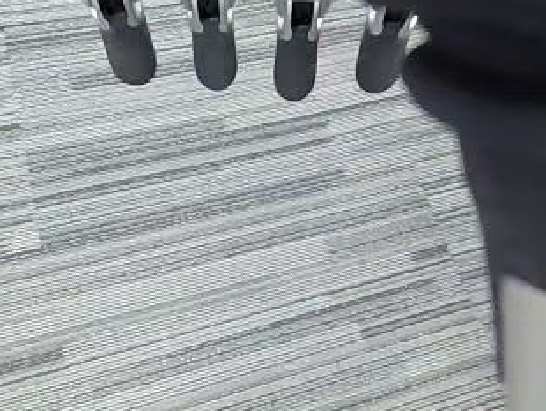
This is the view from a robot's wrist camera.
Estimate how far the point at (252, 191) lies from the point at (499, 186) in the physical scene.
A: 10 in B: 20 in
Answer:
B
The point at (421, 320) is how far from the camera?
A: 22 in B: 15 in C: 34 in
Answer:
A
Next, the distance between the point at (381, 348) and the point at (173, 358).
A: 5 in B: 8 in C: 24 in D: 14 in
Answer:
B
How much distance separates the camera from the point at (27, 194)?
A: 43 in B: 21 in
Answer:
B
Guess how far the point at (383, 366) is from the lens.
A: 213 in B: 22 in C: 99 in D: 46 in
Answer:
B
